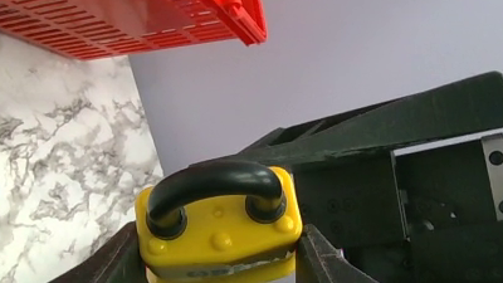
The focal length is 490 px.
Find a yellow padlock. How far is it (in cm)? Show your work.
Location: (219, 224)
Opposite edges: (139, 244), (298, 210)
Size in the image = √((298 − 139)² + (244 − 210)²) = 163 px
True size ≈ 4.2 cm
Distance from the camera = focal length × true size ÷ size in the image = 490 × 4.2 ÷ 163 = 12.6 cm
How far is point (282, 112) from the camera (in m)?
0.78
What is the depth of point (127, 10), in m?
0.46
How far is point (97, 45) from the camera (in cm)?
55.8
